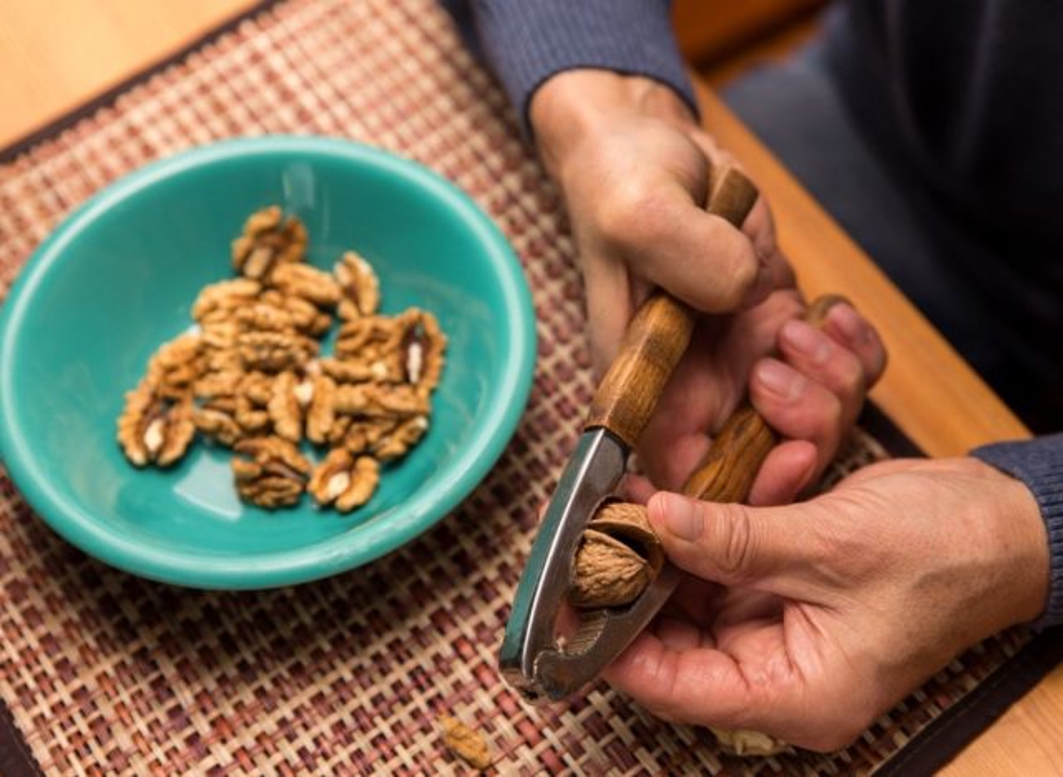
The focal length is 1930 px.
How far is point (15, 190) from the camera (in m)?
0.76
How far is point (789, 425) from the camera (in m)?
0.67
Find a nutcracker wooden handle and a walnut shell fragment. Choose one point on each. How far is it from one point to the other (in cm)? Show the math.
Nutcracker wooden handle: at (658, 334), depth ≈ 64.7 cm
Walnut shell fragment: at (615, 558), depth ≈ 59.6 cm
Offset in the image plane ≈ 7.3 cm
Depth offset = 64.7 − 59.6 = 5.1 cm
Total distance = √(offset in the image plane² + depth offset²) = √(7.3² + 5.1²) = 8.9 cm
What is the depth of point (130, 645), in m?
0.67
